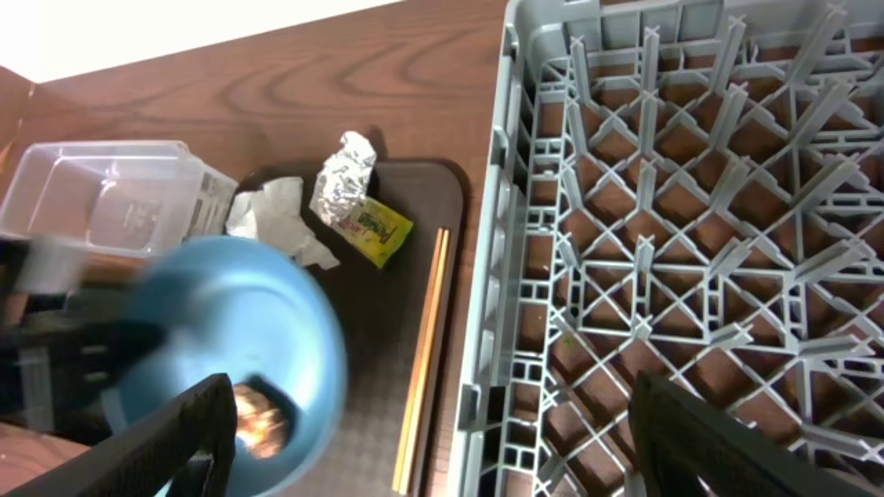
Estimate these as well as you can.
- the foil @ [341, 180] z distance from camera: 0.475 meters
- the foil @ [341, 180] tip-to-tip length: 0.099 meters
